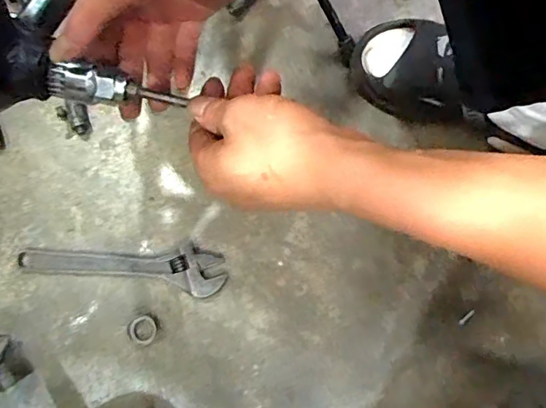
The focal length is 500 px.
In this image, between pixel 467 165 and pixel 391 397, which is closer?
pixel 467 165

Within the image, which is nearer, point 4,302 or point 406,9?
point 4,302

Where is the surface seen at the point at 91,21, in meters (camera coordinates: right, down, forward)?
(-0.104, -0.105, 0.288)

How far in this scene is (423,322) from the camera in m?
0.567

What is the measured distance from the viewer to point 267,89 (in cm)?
33.7

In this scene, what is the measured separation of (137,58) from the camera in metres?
0.365

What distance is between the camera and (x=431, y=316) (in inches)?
22.28

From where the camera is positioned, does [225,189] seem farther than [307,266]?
No

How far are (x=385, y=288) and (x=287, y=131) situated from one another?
1.165ft

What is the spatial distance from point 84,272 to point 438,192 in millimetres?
458

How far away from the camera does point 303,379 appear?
561 millimetres

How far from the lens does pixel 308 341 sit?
0.567 metres

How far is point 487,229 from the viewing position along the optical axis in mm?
242

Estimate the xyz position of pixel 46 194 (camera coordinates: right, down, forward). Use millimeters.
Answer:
(-272, -12, 600)

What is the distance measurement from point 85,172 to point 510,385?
1.803 ft

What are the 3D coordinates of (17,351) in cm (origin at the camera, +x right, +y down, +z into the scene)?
(-29.1, 16.8, 56.9)

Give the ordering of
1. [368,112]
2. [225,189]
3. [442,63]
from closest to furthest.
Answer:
[225,189]
[442,63]
[368,112]

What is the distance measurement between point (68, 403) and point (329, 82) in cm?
48.6

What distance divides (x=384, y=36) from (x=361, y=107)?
86mm

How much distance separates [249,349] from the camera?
56.6cm

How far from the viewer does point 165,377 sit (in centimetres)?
56.2

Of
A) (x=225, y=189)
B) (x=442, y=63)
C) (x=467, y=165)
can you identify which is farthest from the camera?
(x=442, y=63)

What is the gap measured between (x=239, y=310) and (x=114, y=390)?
0.536ft
